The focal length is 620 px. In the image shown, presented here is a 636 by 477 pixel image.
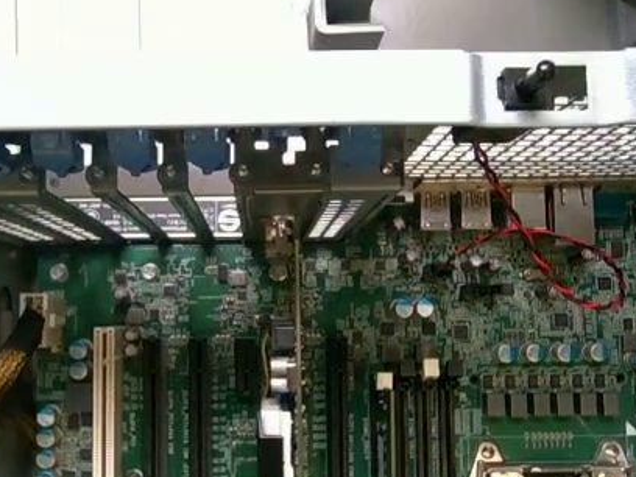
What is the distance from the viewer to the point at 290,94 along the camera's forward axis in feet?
0.441

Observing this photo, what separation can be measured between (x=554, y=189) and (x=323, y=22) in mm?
120

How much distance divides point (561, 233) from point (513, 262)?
3.2 cm

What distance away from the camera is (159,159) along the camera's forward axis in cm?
17.1

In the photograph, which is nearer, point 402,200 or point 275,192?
point 275,192

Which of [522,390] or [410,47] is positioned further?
[410,47]

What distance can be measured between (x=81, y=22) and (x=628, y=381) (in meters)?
0.315

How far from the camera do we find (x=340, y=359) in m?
0.272

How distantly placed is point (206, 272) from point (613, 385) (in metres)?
0.192

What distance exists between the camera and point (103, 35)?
1.010 feet

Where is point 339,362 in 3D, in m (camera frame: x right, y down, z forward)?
(0.009, 0.056, 0.274)

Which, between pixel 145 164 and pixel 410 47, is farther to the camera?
pixel 410 47

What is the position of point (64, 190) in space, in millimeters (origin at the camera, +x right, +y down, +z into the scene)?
(-75, -14, 177)

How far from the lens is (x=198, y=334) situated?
27.3 cm

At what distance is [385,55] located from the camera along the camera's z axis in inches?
5.41

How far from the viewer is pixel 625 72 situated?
0.469 feet

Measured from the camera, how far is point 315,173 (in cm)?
17.5

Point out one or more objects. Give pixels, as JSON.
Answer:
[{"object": "red wire", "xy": [544, 251]}]
